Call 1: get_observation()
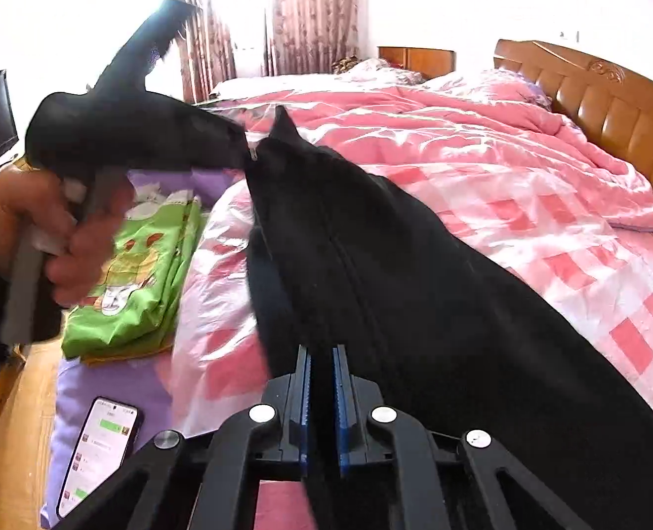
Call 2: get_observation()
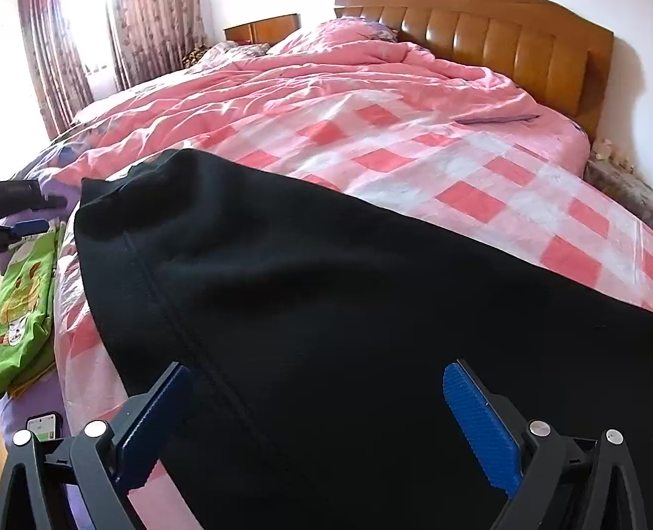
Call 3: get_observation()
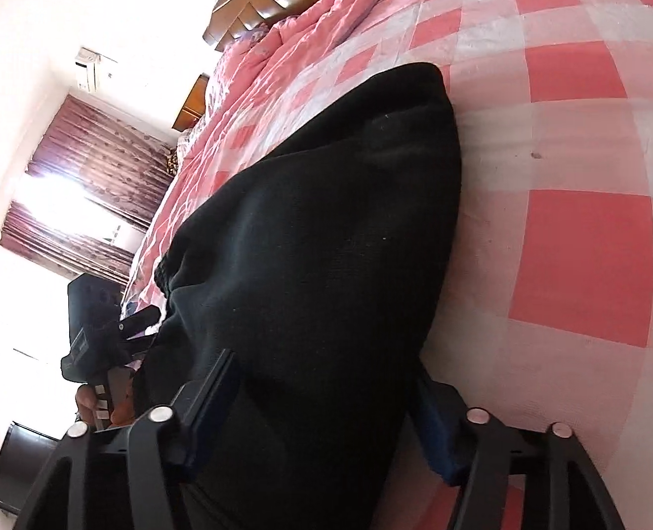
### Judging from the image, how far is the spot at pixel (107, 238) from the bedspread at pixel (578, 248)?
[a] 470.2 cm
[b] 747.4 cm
[a]

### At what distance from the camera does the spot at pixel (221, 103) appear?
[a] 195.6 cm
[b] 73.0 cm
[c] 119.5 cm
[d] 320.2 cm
[c]

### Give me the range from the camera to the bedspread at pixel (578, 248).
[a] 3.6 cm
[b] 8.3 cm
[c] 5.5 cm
[b]

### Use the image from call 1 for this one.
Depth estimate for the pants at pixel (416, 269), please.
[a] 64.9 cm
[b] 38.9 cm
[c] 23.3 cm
[c]

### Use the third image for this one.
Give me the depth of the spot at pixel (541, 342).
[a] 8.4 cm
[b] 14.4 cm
[a]

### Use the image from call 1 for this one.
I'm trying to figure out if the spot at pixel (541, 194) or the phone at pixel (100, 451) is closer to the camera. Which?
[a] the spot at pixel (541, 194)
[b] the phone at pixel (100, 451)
[b]

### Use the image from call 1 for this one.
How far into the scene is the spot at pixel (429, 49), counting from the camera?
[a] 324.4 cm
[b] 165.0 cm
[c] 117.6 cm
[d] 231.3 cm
[d]

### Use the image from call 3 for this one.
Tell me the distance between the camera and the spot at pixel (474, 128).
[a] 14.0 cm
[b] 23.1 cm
[a]

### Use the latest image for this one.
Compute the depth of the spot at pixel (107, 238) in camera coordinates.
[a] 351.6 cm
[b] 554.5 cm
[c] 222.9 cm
[a]

